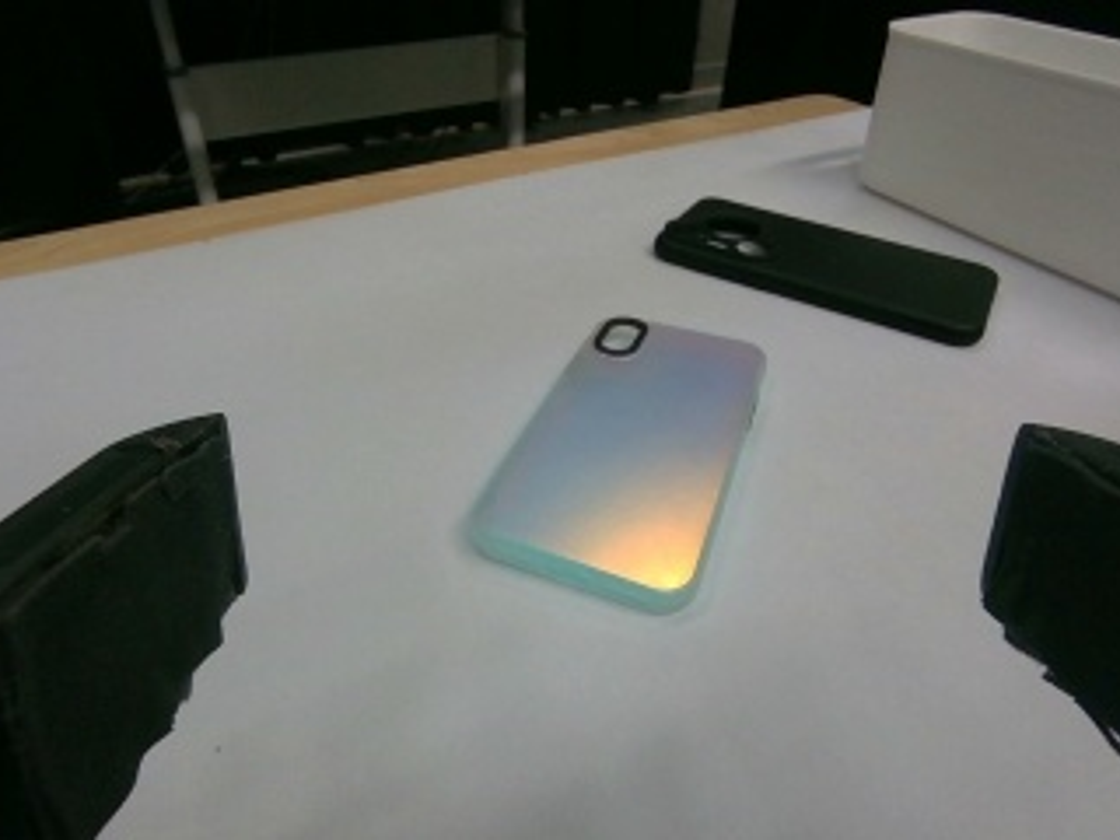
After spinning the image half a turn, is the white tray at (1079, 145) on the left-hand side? Yes
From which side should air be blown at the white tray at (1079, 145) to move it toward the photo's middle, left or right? Right
